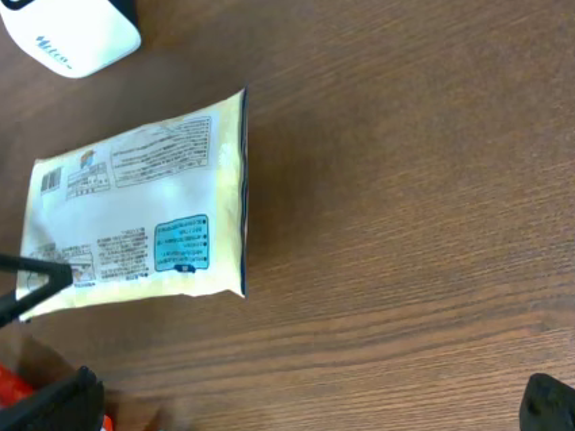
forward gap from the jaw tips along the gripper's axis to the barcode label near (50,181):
10.0 in
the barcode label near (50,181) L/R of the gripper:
left
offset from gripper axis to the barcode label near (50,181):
left 8.1 in, down 1.3 in
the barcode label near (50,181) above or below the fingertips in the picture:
above
